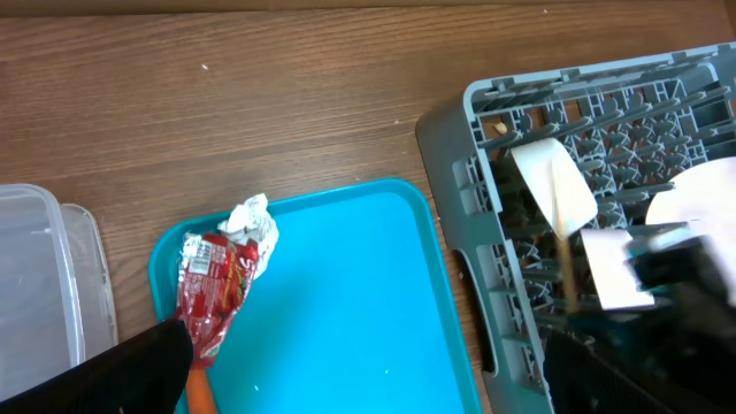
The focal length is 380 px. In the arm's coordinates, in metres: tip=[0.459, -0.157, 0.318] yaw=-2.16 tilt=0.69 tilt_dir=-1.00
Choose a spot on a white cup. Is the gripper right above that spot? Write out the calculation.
White cup: at (552, 178)
Going straight down, the gripper lands at: (274, 285)
Gap right in the picture ≈ 0.272 m
Gap up in the picture ≈ 0.115 m
Picture right, in the arm's axes = (cos(yaw), sin(yaw)) = (cos(-2.16), sin(-2.16)) = (-0.556, -0.831)
Picture up, in the arm's axes = (-sin(yaw), cos(yaw)) = (0.831, -0.556)
Move = gap right * picture right + gap up * picture up = 0.272 * (-0.556, -0.831) + 0.115 * (0.831, -0.556) = (-0.056, -0.290) m
Target = tip + move = (0.459, -0.157) + (-0.056, -0.290) = (0.403, -0.447) m
Distance to move = sqrt((-0.056)^2 + (-0.290)^2) = 0.295 m
Lined up (within 0.02 m)? 0.295 >= 0.02, so no
